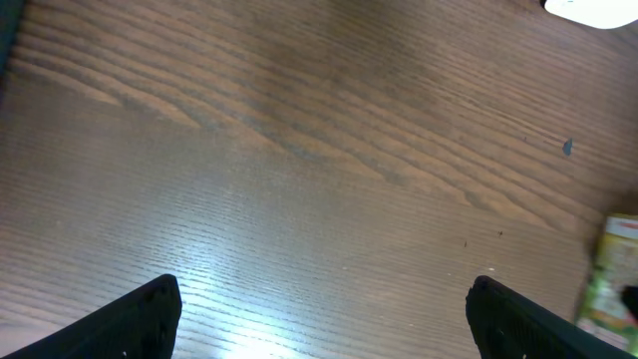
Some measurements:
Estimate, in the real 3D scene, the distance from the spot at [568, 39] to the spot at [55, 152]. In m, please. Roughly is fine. about 0.46 m
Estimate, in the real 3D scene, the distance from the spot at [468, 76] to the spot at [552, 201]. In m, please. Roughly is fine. about 0.15 m
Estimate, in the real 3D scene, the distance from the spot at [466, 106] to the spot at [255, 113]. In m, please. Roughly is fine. about 0.19 m
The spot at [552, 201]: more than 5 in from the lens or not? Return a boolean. true
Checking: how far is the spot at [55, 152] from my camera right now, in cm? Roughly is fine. about 24 cm
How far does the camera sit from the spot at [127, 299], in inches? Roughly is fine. about 3 in
